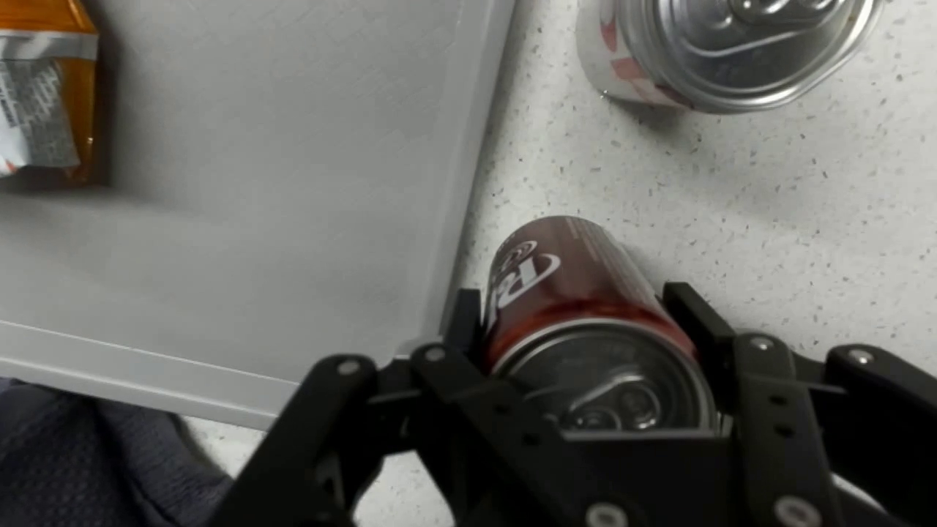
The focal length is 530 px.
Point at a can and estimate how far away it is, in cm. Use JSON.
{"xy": [587, 345], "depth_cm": 12.7}
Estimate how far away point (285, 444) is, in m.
0.092
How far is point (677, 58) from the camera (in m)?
0.125
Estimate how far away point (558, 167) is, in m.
0.237
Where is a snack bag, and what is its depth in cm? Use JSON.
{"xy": [47, 28], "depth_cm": 19.1}
